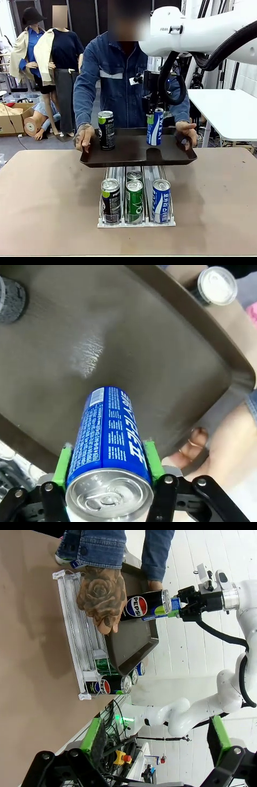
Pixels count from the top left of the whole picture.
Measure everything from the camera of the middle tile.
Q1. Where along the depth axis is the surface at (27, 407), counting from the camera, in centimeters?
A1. roughly 25.8 cm

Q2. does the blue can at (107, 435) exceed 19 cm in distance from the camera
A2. no

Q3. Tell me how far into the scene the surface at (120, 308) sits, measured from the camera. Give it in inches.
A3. roughly 8.6 in

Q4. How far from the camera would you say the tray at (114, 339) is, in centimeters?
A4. roughly 23.2 cm

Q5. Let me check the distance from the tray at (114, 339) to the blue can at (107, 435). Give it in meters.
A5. roughly 0.140 m

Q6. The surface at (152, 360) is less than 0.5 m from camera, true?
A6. yes

